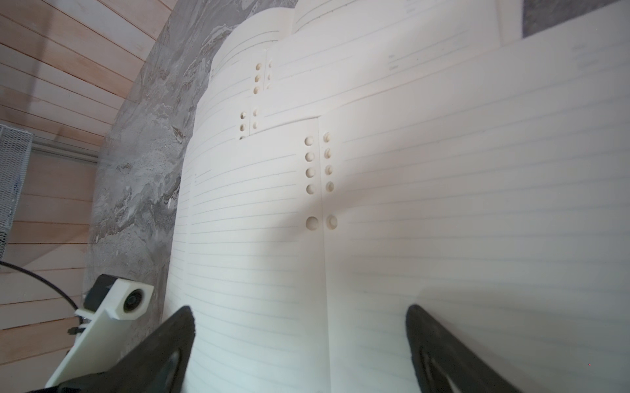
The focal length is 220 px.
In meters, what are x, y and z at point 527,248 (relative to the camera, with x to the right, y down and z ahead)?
(0.085, 0.019, 0.083)

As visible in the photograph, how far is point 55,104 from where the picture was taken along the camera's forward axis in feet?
1.908

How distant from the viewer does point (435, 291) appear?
94 millimetres

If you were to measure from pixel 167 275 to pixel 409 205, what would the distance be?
0.294 metres

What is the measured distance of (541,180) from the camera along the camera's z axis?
0.268 feet

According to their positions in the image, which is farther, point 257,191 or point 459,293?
point 257,191

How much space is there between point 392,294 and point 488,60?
4.19 inches

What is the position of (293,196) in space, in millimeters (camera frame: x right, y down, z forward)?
(-6, 2, 139)

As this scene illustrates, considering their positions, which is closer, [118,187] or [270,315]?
[270,315]

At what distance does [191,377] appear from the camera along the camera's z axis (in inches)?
6.98

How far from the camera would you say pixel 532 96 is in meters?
0.086

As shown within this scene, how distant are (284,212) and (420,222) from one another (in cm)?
7.6

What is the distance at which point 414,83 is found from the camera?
0.112m

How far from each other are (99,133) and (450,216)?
0.940 meters

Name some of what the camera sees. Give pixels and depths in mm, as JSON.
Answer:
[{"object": "notebook", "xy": [443, 203], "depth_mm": 96}]

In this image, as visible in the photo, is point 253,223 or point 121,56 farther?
point 121,56

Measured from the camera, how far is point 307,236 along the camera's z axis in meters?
0.131

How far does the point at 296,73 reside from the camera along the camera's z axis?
0.519 feet
